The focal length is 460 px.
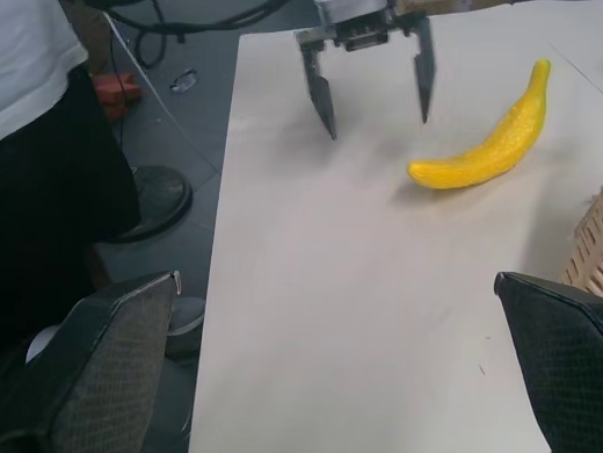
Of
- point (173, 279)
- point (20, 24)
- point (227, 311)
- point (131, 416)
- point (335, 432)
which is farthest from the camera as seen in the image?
point (20, 24)

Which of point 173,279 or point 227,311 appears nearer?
point 173,279

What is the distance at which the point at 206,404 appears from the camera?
253 mm

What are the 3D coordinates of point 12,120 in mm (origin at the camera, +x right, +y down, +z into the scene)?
(-346, -127, 554)

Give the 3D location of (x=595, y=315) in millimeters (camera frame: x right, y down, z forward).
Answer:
(45, 14, 69)

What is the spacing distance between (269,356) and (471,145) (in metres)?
0.266

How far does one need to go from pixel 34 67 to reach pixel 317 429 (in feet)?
1.780

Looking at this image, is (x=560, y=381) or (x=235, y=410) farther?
(x=235, y=410)

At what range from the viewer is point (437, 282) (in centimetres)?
30.1

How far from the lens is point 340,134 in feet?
1.452

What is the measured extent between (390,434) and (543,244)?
0.177m

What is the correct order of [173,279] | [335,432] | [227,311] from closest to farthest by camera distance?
1. [173,279]
2. [335,432]
3. [227,311]

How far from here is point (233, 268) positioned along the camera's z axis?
1.082ft

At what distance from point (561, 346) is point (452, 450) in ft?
0.582

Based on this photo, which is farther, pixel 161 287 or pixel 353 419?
pixel 353 419

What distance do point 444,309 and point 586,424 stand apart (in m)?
0.224

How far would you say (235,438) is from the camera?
239 millimetres

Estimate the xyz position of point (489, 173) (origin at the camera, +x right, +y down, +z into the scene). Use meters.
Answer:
(0.149, -0.042, 0.361)

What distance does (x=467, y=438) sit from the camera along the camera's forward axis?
226 millimetres

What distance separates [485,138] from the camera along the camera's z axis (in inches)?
16.45

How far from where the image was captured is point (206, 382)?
263mm

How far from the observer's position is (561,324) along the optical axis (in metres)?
0.075
